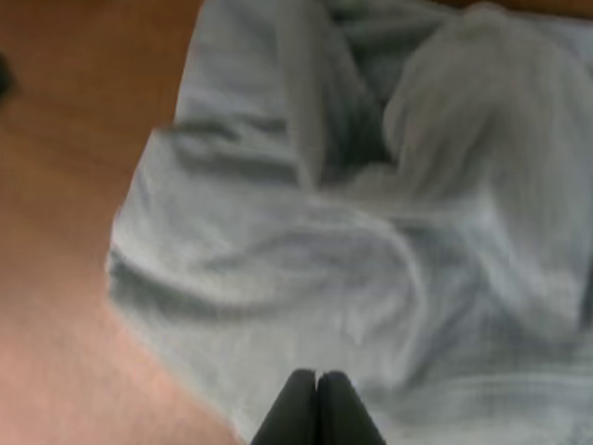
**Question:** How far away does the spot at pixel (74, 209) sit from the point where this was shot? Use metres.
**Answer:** 0.313 m

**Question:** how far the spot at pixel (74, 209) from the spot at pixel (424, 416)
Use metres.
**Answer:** 0.249 m

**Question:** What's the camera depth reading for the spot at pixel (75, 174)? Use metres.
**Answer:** 0.310 m

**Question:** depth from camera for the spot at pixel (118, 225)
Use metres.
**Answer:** 0.241 m

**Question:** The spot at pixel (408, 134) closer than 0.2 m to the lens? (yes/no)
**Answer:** yes

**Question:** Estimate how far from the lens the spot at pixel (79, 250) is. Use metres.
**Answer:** 0.311 m

